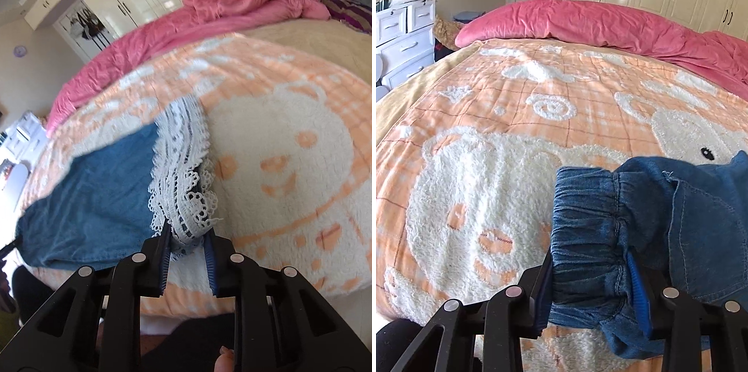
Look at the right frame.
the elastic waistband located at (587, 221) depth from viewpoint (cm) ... 11.1
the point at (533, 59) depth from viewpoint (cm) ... 40.8
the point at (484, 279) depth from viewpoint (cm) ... 13.5
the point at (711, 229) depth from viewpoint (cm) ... 13.5
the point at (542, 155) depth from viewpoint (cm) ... 21.1
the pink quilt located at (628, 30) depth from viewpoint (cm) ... 61.1
